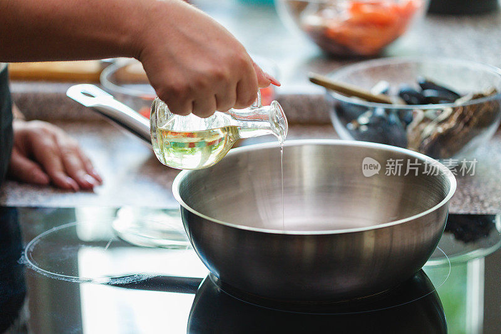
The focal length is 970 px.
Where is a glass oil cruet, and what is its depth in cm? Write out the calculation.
Location: (210, 133)
Edge pixels: (152, 143), (286, 119)
Size in the image = √((286 − 152)² + (143 − 119)²) = 136 px
True size ≈ 11.7 cm
Distance from the camera = focal length × true size ÷ size in the image = 970 × 11.7 ÷ 136 = 83.4 cm
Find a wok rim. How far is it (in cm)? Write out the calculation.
Location: (337, 144)
Edge pixels: (172, 192), (455, 179)
Size in the image = √((455 − 172)² + (192 − 179)²) = 283 px
True size ≈ 26.4 cm
Distance from the camera = focal length × true size ÷ size in the image = 970 × 26.4 ÷ 283 = 90.5 cm
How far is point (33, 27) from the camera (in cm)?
76.4
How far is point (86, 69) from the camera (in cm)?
145.5
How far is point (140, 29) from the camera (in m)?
0.763
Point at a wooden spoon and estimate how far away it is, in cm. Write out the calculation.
Location: (348, 89)
Edge pixels: (308, 76), (392, 103)
Size in the image = √((392 − 308)² + (103 − 76)²) = 88 px
True size ≈ 10.3 cm
Distance from the camera = focal length × true size ÷ size in the image = 970 × 10.3 ÷ 88 = 113.5 cm
